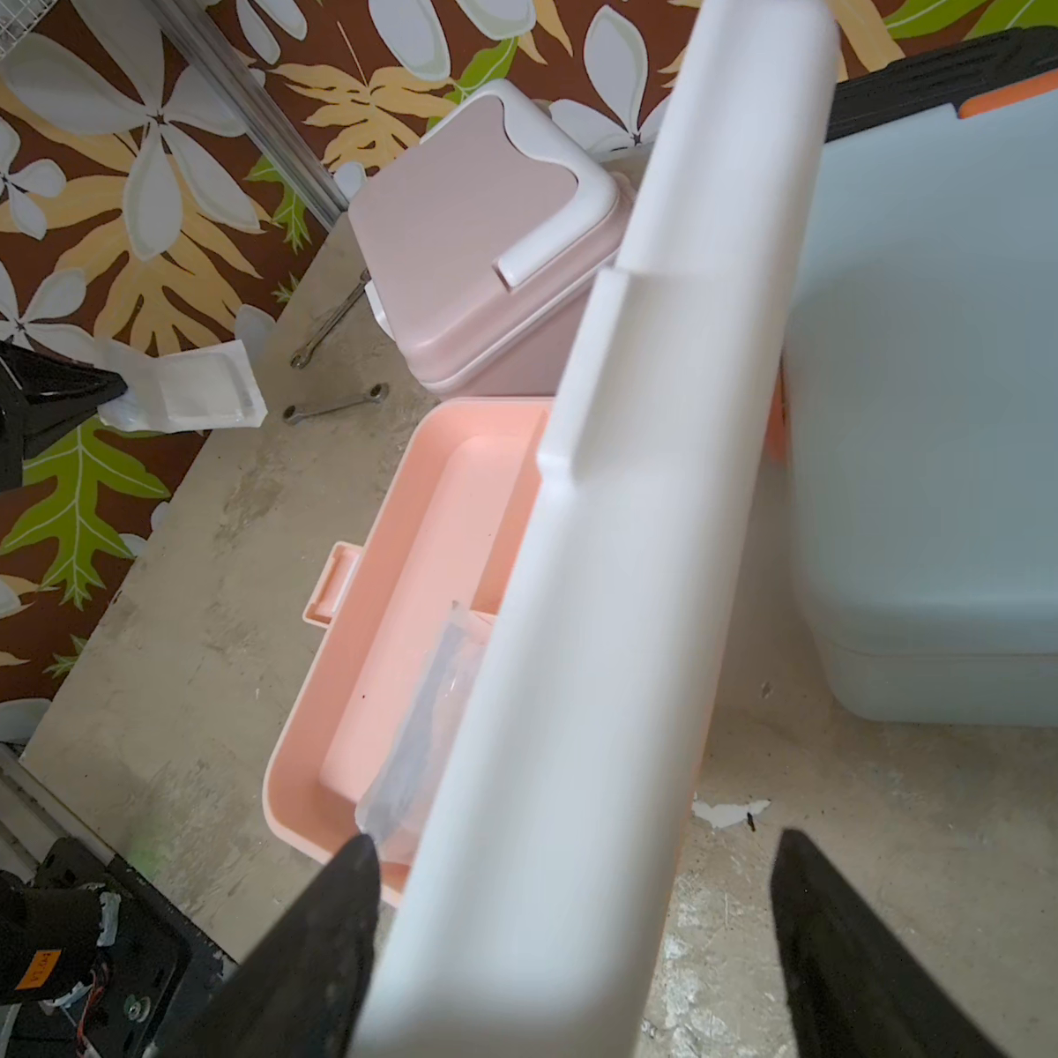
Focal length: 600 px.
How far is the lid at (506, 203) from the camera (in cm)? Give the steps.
Actual span ≈ 14.9 cm
Edge pixels: (380, 309), (577, 145)
Span in pixels = √((577 − 380)² + (309 − 145)²) = 256 px
Distance from the camera = focal length × actual span ÷ span in pixels = 600 × 14.9 ÷ 256 = 34.9 cm
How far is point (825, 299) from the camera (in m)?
0.230
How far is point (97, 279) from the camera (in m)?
0.651
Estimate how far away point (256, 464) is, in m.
0.640
